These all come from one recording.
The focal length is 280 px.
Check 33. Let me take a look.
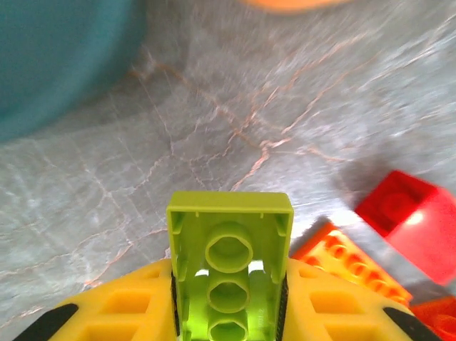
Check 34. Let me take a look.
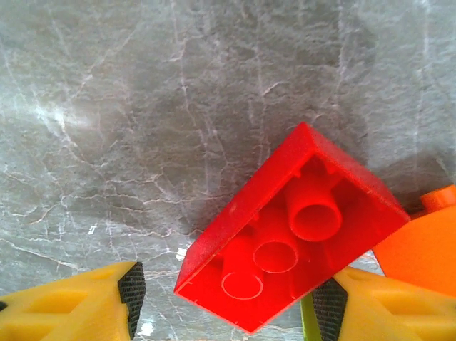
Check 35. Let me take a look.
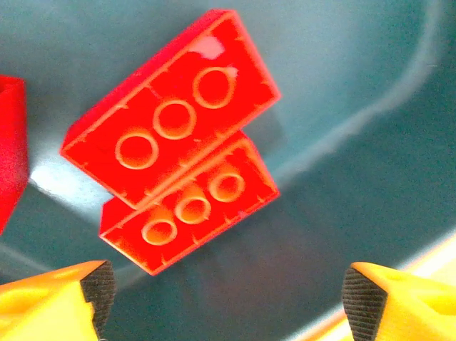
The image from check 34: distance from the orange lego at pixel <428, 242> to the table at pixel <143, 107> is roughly 9.2 centimetres
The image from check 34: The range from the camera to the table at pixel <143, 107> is 8.6 centimetres.
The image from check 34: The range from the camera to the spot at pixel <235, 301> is 9.4 centimetres.
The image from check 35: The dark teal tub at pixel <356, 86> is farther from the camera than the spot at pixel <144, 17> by 4.1 centimetres.
